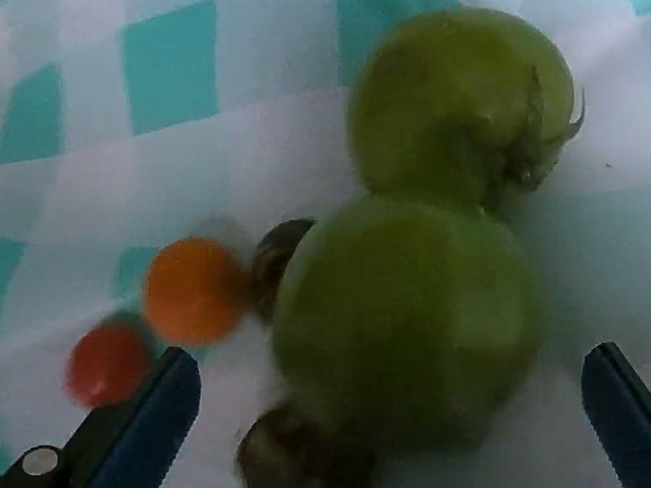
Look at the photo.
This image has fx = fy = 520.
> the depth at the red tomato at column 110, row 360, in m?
0.178 meters
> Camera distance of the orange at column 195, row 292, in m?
0.171 meters
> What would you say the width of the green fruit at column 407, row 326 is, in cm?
5.5 centimeters
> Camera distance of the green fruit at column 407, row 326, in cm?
9.3 centimeters
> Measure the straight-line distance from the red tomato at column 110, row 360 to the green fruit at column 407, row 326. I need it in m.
0.148 meters
